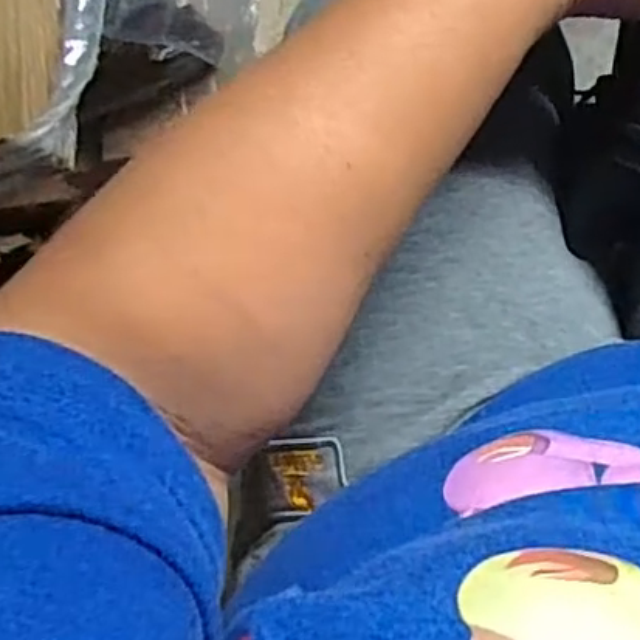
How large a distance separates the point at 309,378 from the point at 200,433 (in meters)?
0.04

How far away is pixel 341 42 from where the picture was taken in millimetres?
235

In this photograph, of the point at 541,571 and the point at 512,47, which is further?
the point at 512,47

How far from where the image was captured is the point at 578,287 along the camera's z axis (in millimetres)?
368

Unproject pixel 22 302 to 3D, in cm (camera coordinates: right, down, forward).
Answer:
(-7.2, -0.5, 22.4)

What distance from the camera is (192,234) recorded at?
0.718 feet

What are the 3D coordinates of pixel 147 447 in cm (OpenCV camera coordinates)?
(-4.0, 2.9, 21.7)

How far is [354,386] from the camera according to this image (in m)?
0.35

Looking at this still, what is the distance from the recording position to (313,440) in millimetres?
361

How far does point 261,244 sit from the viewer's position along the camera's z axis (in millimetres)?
224

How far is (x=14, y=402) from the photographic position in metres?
0.20

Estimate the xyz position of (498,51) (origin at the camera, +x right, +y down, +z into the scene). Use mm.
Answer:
(54, -82, 258)

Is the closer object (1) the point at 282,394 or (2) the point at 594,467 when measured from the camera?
(2) the point at 594,467

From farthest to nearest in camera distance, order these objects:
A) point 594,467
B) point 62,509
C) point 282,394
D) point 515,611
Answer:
point 282,394, point 594,467, point 62,509, point 515,611

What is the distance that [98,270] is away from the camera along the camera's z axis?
21.9cm

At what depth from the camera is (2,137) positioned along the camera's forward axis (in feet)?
1.21

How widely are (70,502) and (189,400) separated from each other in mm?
45

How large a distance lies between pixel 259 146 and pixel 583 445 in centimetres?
11.6

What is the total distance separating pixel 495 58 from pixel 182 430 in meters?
0.14

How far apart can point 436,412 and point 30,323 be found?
171 mm

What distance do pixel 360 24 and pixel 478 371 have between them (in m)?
0.16

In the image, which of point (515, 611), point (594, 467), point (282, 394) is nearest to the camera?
point (515, 611)

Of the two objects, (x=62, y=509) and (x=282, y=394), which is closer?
(x=62, y=509)
